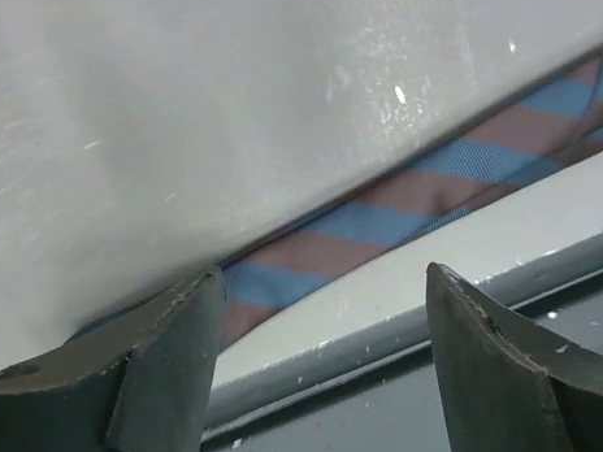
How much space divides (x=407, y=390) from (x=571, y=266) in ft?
0.406

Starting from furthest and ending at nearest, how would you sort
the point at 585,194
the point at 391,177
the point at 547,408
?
the point at 585,194
the point at 391,177
the point at 547,408

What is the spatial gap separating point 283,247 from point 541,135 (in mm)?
141

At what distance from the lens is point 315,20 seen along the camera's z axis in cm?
22.3

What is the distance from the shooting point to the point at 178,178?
23.6 cm

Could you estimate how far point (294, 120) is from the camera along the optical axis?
23.7 cm

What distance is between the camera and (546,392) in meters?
0.067

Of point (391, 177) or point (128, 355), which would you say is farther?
point (391, 177)

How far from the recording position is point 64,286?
244mm

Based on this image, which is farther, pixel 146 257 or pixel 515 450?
pixel 146 257

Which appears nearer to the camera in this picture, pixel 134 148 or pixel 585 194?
pixel 134 148

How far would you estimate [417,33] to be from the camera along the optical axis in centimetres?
23.3

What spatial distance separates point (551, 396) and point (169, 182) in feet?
0.653

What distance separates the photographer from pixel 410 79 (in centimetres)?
24.0

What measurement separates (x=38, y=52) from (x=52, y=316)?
0.399 ft

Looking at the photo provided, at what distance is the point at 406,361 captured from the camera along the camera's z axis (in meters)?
0.304

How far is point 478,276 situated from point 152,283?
0.584 ft

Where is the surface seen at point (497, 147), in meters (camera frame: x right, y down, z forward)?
(0.097, -0.039, 0.246)

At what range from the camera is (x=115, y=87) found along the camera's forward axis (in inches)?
8.55

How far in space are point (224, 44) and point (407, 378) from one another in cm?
21.3

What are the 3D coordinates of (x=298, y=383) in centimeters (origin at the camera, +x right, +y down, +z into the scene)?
(-0.2, 9.2, 29.8)

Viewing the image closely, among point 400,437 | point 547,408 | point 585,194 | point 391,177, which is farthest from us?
point 400,437

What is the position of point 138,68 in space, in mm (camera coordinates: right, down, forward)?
(-69, -67, 216)
